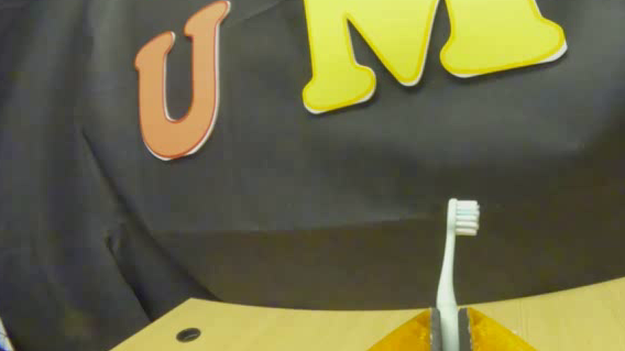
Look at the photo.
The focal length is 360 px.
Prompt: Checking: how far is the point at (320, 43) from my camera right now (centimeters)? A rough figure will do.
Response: 43 centimeters

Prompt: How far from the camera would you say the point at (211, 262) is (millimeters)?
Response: 623 millimeters

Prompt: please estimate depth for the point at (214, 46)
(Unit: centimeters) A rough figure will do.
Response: 56 centimeters

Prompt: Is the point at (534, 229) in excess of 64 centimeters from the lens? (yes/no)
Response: no

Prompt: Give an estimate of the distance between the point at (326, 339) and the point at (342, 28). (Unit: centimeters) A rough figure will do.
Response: 45 centimeters

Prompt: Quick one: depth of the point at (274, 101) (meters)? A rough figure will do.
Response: 0.48 meters

